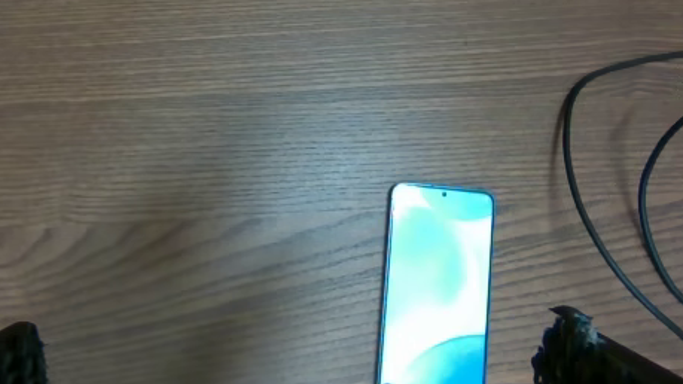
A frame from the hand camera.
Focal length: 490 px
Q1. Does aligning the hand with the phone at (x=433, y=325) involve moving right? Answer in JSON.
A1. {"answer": true}

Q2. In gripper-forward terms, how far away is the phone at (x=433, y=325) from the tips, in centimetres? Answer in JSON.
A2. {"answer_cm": 19}

